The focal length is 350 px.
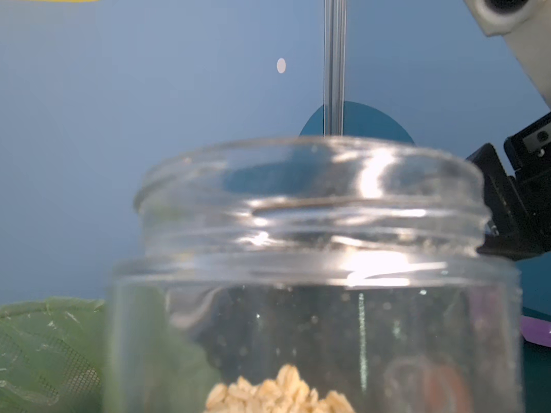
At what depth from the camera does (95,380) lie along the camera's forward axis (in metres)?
0.265

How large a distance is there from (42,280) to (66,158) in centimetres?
14.2

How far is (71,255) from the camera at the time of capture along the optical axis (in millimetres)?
458

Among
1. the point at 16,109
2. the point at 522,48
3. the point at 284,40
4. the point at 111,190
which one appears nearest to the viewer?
the point at 522,48

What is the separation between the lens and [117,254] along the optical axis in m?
0.504

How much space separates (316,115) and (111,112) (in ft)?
1.449

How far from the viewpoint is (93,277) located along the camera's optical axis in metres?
0.486

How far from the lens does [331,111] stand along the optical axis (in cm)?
79.2

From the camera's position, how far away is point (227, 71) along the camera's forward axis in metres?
0.570

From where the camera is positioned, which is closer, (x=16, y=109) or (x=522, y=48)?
(x=522, y=48)

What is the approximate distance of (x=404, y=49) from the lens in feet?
2.249

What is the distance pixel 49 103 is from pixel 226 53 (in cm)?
25.8

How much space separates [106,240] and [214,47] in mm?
301

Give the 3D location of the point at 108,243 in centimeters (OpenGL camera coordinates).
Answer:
(-22.6, -5.1, -49.2)

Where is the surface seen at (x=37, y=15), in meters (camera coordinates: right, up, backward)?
(-0.234, 0.176, -0.384)

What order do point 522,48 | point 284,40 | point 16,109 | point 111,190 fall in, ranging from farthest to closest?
point 284,40 > point 111,190 > point 16,109 > point 522,48

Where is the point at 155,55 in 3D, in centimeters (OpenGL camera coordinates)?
(-15.2, 17.9, -47.9)

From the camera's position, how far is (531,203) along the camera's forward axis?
180 mm

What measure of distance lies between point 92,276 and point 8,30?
272mm

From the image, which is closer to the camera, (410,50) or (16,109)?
(16,109)

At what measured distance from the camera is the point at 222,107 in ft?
1.904

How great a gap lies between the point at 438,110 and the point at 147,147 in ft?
1.756

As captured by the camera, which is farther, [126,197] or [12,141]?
[126,197]
